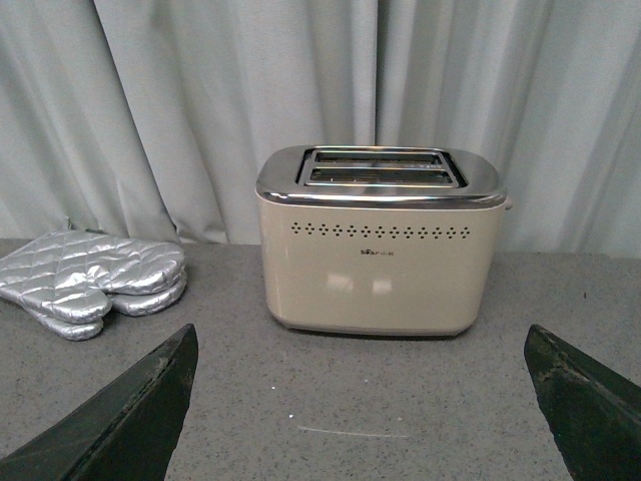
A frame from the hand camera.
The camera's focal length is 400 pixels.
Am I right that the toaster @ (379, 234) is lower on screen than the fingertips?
no

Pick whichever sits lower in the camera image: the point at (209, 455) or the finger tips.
the point at (209, 455)

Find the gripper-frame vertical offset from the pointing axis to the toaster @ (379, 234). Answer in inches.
4.5 in down

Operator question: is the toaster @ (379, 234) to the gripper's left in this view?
no

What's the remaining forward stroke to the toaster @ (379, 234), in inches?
10.3 in

